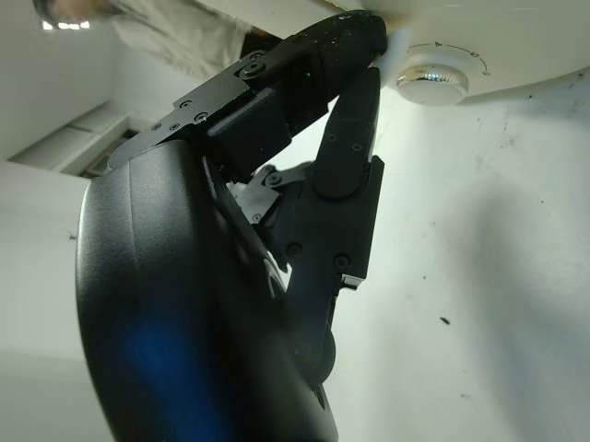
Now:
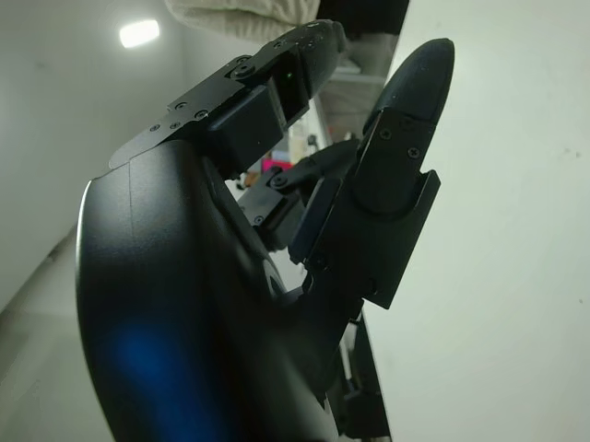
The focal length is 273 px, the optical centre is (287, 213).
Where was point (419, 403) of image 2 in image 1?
out of view
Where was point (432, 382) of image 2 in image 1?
out of view
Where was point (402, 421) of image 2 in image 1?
out of view
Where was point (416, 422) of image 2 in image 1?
out of view
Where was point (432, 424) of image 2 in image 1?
out of view
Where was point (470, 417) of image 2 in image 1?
out of view
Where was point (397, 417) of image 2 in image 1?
out of view
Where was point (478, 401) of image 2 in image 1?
out of view
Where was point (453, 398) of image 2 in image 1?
out of view
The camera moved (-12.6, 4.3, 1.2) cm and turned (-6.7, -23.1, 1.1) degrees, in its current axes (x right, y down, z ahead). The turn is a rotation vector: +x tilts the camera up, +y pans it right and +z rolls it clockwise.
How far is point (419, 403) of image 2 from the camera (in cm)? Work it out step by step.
Same point in image 1: out of view, so can't triangulate
Depth ≈ 36.0 cm
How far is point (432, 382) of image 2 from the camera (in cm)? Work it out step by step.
Same point in image 1: out of view, so can't triangulate
Depth ≈ 33.7 cm
